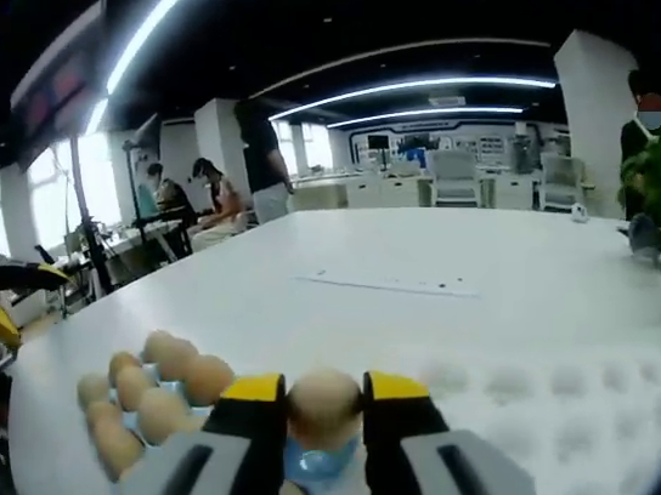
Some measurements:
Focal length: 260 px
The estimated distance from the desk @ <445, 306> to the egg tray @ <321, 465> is 0.23 m.
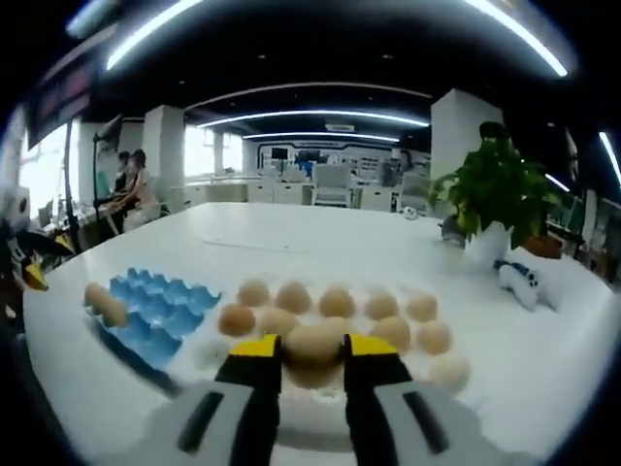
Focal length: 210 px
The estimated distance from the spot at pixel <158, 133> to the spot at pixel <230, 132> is 2.94 m.
